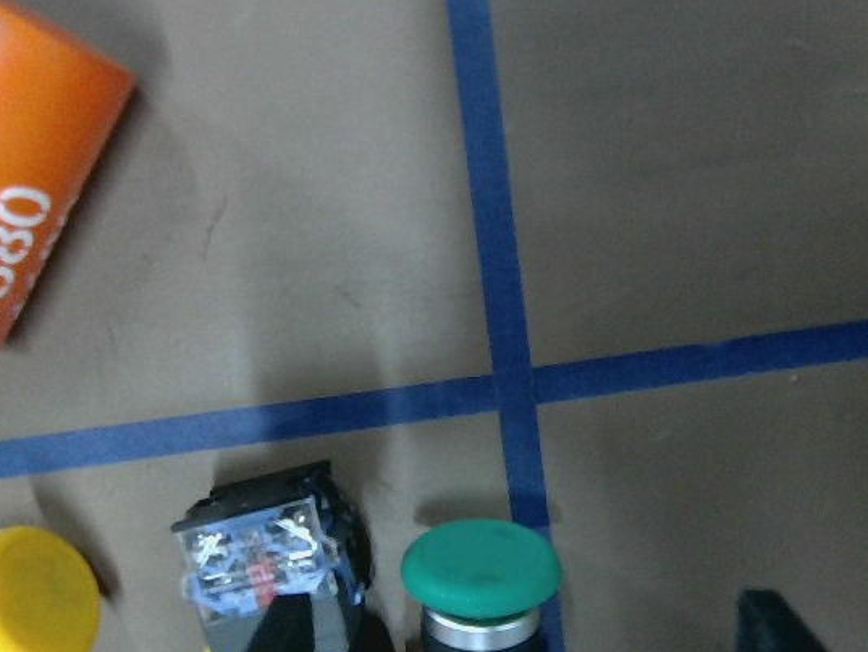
The left/right displacement of the yellow-capped button relative to the tool tip is 11.8 cm left.
In the pointing direction, the distance still to close between the jaws and the yellow-capped button is 1.7 cm.
